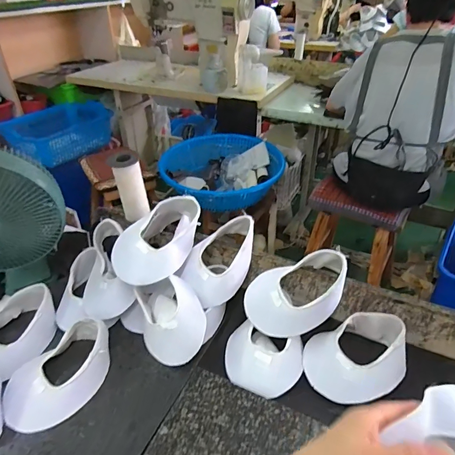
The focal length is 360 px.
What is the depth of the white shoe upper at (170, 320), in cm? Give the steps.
Edge pixels: (160, 281), (188, 361)
Real size ≈ 13.8 cm
Size in the image = √((188 - 160)² + (361 - 281)²) = 85 px
Depth = focal length · real size / size in the image = 360 · 13.8 / 85 = 58.4 cm
